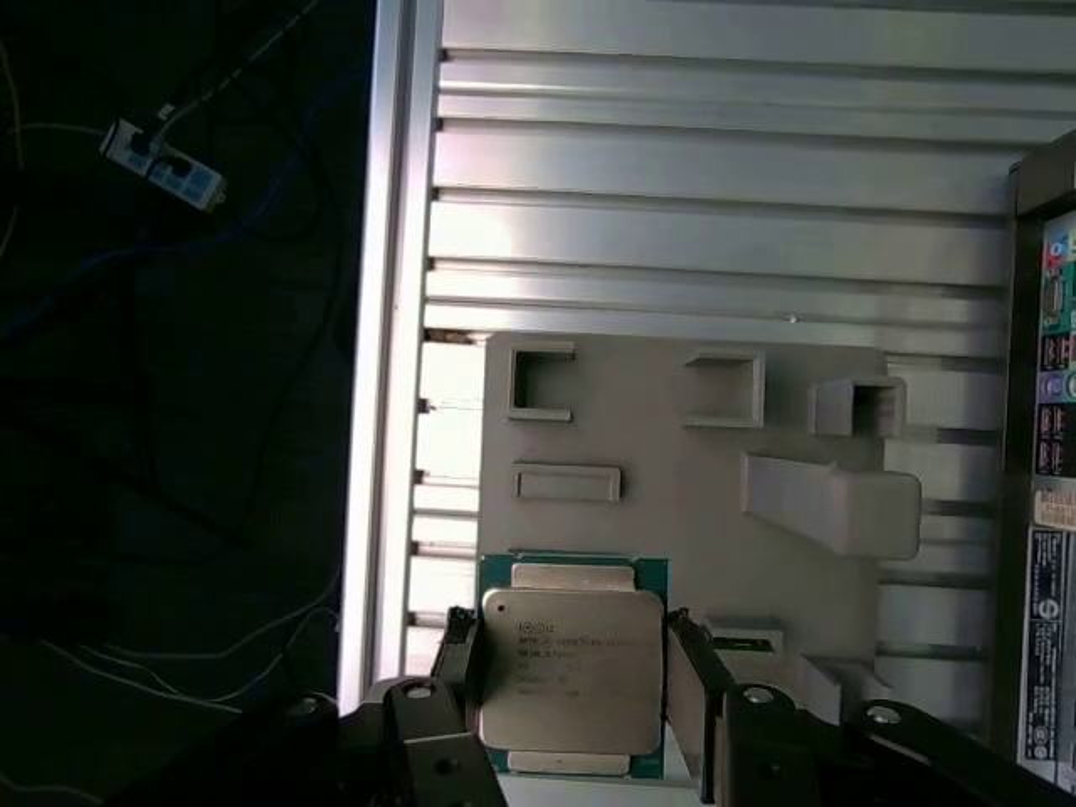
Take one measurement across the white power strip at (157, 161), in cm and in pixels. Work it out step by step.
Real size ~ 25.2 cm
Opposite edges: (107, 133), (223, 199)
Size in the image = sqrt((223 - 107)**2 + (199 - 133)**2) = 133 px
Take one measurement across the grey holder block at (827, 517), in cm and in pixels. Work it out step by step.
Real size ~ 2.9 cm
Opposite edges: (824, 547), (835, 465)
Size in the image = sqrt((835 - 824)**2 + (547 - 465)**2) = 83 px
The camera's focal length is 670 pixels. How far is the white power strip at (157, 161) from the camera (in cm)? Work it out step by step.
Depth = focal length * real size / size in the image = 670 * 25.2 / 133 = 126.9 cm
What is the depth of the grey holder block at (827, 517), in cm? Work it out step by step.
Depth = focal length * real size / size in the image = 670 * 2.9 / 83 = 23.4 cm
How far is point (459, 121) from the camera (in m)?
0.38
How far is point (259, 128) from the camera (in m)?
1.23
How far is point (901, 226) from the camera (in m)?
0.36
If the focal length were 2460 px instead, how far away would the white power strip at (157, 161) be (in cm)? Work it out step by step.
Depth = focal length * real size / size in the image = 2460 * 25.2 / 133 = 466.1 cm
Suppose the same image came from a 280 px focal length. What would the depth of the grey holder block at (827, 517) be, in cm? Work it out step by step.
Depth = focal length * real size / size in the image = 280 * 2.9 / 83 = 9.8 cm
